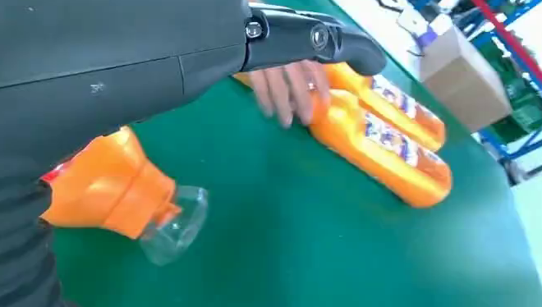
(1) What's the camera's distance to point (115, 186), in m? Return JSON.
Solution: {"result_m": 0.226}
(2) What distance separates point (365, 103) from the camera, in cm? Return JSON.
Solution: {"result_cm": 52.5}
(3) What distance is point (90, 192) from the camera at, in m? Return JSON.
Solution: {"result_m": 0.221}
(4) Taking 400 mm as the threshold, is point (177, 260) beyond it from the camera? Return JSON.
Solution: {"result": false}
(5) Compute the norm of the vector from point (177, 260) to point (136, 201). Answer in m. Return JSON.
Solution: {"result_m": 0.076}
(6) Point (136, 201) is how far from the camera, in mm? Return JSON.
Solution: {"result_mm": 233}
